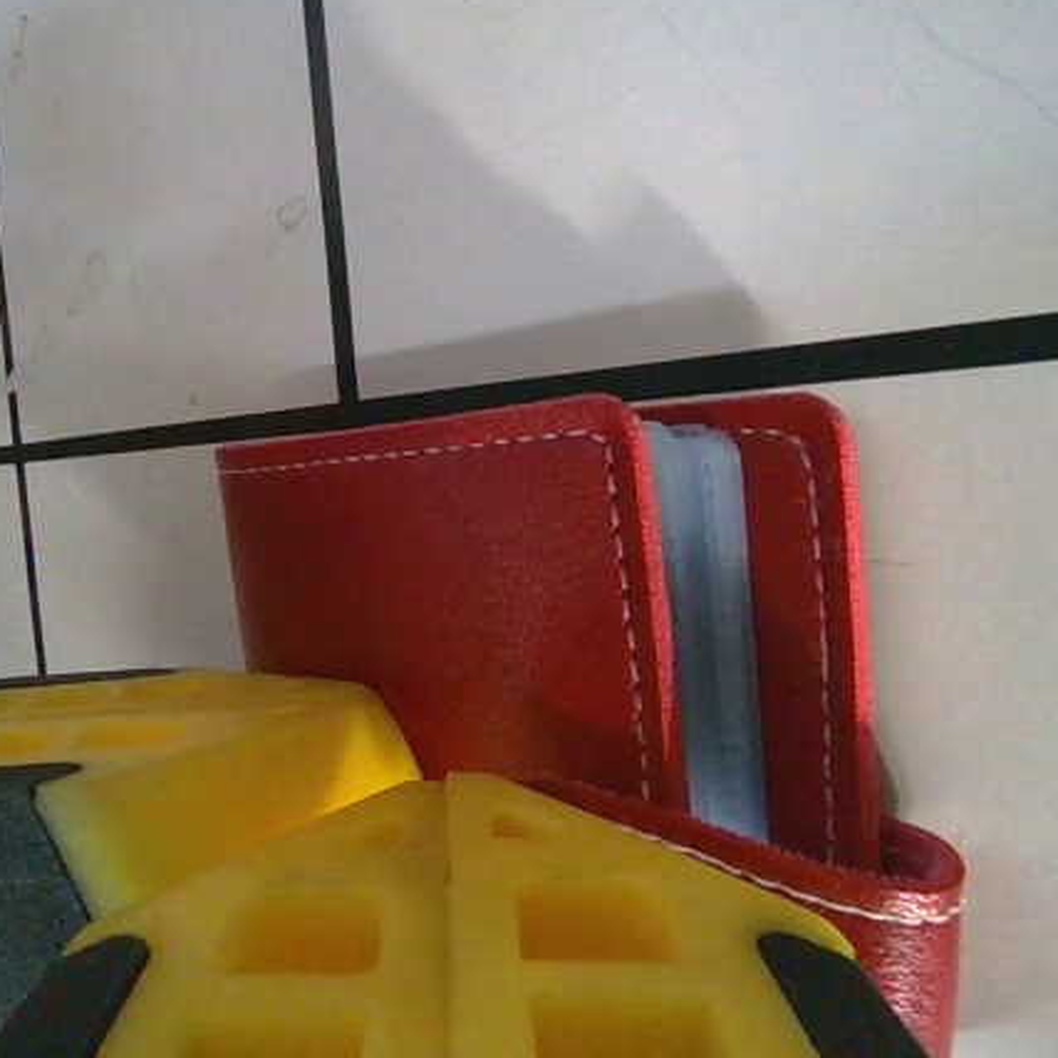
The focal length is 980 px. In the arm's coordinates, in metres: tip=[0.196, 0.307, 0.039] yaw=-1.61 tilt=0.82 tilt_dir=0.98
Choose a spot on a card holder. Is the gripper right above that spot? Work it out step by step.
Card holder: at (449, 588)
Going straight down, the gripper lands at: (611, 753)
Offset right in the image ≈ -0.006 m
Offset up in the image ≈ 0.023 m
Image right, in the arm's axes = (cos(yaw), sin(yaw)) = (cos(-1.61), sin(-1.61)) = (-0.039, -0.999)
Image up, in the arm's axes = (-sin(yaw), cos(yaw)) = (0.999, -0.039)
Move = offset right * image right + offset up * image up = -0.006 * (-0.039, -0.999) + 0.023 * (0.999, -0.039) = (0.023, 0.005) m
New position = tip + move = (0.196, 0.307) + (0.023, 0.005) = (0.219, 0.312) m
Length of the move = sqrt(0.023^2 + 0.005^2) = 0.024 m
Lined up (within 0.02 m)? 0.024 >= 0.02, so no
